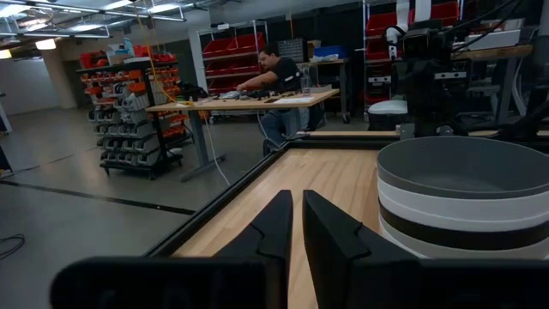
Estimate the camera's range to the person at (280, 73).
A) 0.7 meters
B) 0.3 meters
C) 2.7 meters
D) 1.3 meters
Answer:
C) 2.7 meters
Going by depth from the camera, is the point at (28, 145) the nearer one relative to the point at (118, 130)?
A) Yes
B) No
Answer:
B) No
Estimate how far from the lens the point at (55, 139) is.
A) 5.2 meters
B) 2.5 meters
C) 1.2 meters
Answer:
A) 5.2 meters
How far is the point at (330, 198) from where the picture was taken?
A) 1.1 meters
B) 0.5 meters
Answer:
B) 0.5 meters
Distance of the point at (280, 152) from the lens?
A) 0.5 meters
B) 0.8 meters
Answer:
B) 0.8 meters
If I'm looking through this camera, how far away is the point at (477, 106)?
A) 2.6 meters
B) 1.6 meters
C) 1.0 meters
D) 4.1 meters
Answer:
A) 2.6 meters
